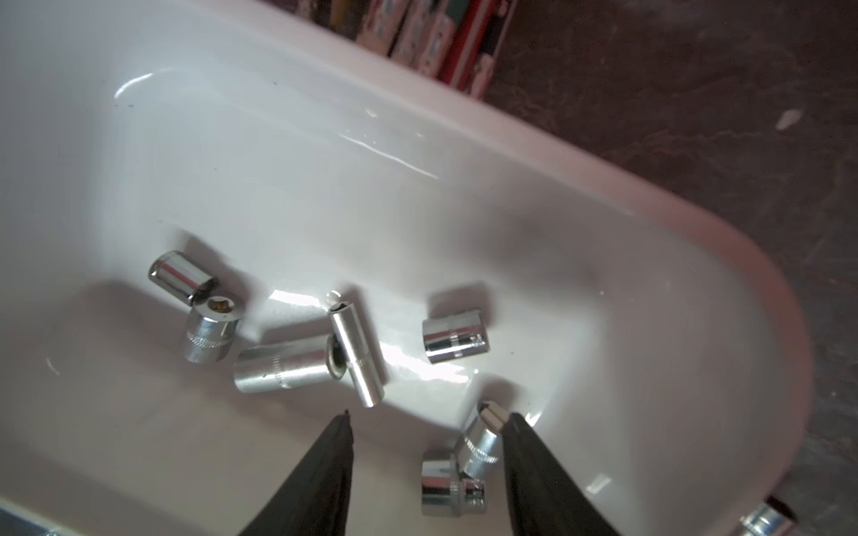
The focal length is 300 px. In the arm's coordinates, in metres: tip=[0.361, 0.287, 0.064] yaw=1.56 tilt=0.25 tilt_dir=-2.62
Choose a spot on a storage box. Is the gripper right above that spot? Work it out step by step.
Storage box: at (465, 198)
Going straight down, the gripper lands at: (437, 363)
Gap right in the image ≈ 0.009 m
Gap up in the image ≈ 0.067 m
Image right, in the arm's axes = (cos(yaw), sin(yaw)) = (cos(1.56), sin(1.56)) = (0.011, 1.000)
Image up, in the arm's axes = (-sin(yaw), cos(yaw)) = (-1.000, 0.011)
Move = gap right × image right + gap up × image up = 0.009 × (0.011, 1.000) + 0.067 × (-1.000, 0.011) = (-0.067, 0.010) m
Target = tip + move = (0.361, 0.287) + (-0.067, 0.010) = (0.294, 0.297) m
Distance to move = √((-0.067)² + 0.010²) = 0.068 m
Lined up (within 0.02 m)? 0.068 ≥ 0.02, so no
